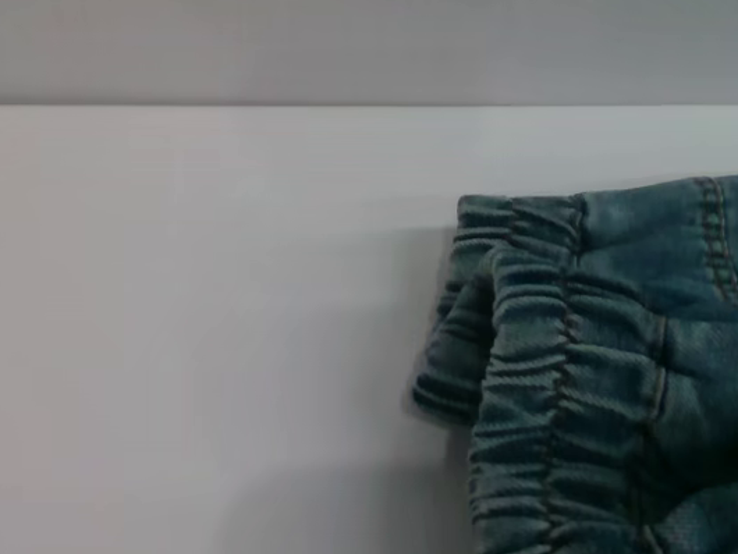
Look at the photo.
Question: In this picture, how far from the camera is pixel (238, 305)?
(A) 258 mm (B) 138 mm
Answer: A

Question: Measure the straight-line distance from pixel (368, 162) to pixel (355, 124).
(A) 23 mm (B) 36 mm
Answer: A

Question: What distance is pixel (355, 124) from the camera at?
(A) 564 mm (B) 321 mm (C) 989 mm (D) 1737 mm
Answer: B

Question: camera distance: pixel (368, 162) less than pixel (89, 376)?
(A) No (B) Yes
Answer: A

Question: Compute the depth of pixel (646, 329) in camera coordinates.
(A) 132 mm (B) 245 mm (C) 71 mm
Answer: B

Question: How far does the camera sit from pixel (294, 31)?
(A) 311 mm (B) 1373 mm (C) 837 mm (D) 510 mm
Answer: A

